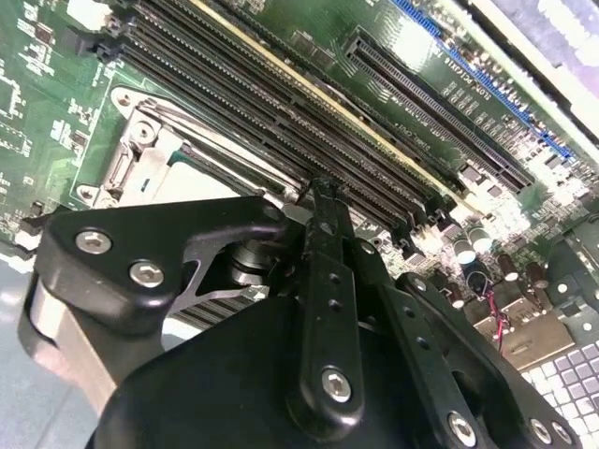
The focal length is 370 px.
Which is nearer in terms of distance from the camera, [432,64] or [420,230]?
[432,64]

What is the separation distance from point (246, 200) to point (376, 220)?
0.252 feet

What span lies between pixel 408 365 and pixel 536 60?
0.197 ft

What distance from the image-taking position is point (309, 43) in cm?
12.7

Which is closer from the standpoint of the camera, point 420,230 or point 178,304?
point 178,304

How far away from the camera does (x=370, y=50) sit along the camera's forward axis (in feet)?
0.388

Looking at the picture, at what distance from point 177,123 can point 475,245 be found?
138 mm

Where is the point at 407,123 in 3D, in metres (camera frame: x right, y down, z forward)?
(0.042, -0.038, 0.142)

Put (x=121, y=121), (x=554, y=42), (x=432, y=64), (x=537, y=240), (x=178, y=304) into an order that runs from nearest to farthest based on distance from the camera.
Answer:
(x=554, y=42) < (x=178, y=304) < (x=432, y=64) < (x=121, y=121) < (x=537, y=240)

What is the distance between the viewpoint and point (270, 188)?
0.533ft

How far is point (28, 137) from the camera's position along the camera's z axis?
158 millimetres

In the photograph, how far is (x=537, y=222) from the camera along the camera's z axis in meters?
0.165

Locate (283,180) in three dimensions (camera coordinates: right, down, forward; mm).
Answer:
(-6, -18, 160)

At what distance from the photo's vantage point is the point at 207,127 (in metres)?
0.148

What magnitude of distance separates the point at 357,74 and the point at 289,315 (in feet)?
0.302

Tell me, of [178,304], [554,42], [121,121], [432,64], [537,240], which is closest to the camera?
[554,42]

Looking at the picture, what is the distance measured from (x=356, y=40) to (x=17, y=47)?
123 millimetres

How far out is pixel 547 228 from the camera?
0.548 feet

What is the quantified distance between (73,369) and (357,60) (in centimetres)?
11.3

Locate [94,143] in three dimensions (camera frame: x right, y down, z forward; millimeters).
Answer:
(-87, -34, 158)

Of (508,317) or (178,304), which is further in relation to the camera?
(508,317)

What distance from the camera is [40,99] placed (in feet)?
0.483

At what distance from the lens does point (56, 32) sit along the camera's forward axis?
131mm
